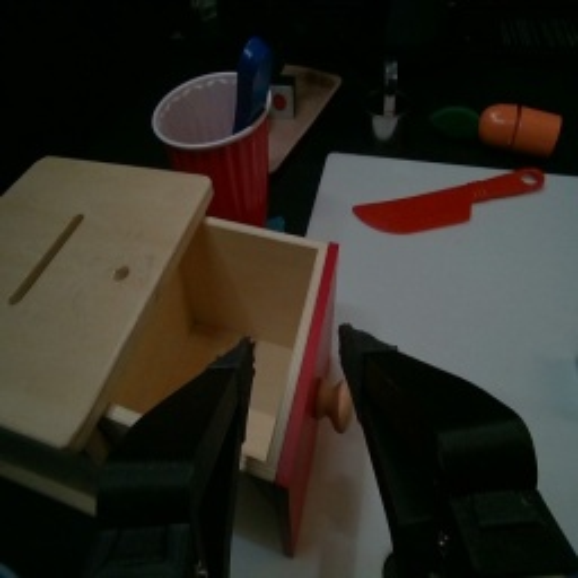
When the surface at (543, 231) and the surface at (102, 454) are compared by camera distance, the farther is the surface at (543, 231).
The surface at (400, 23) lies at roughly 52 centimetres from the camera.
The extra depth of the surface at (154, 104) over the surface at (412, 418) is 49 centimetres.
Going straight from the surface at (400, 23) to the surface at (391, 335) covers 42 centimetres.
